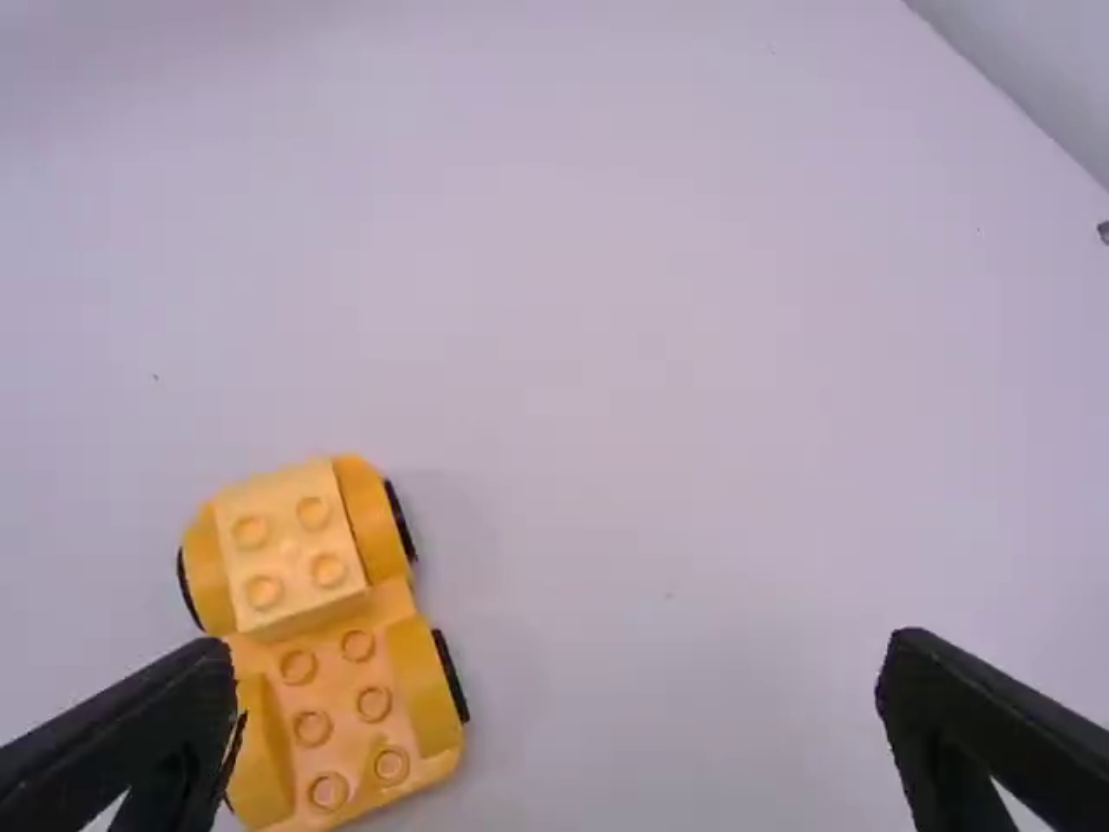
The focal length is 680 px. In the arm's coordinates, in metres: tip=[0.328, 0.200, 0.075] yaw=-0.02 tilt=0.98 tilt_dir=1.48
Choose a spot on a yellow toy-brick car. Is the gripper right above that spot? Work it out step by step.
Yellow toy-brick car: pixel (295, 559)
Going straight down, the gripper lands at: (517, 743)
Offset right in the picture ~ -0.060 m
Offset up in the picture ~ 0.039 m
Picture right, in the arm's axes = (cos(yaw), sin(yaw)) = (cos(-0.02), sin(-0.02)) = (1.000, -0.020)
Picture up, in the arm's axes = (-sin(yaw), cos(yaw)) = (0.020, 1.000)
Move = offset right * picture right + offset up * picture up = -0.060 * (1.000, -0.020) + 0.039 * (0.020, 1.000) = (-0.059, 0.040) m
Goal = tip + move = (0.328, 0.200) + (-0.059, 0.040) = (0.269, 0.240) m
Length of the move = sqrt((-0.059)**2 + 0.040**2) = 0.071 m
Lined up (within 0.02 m)? 0.071 >= 0.02, so no
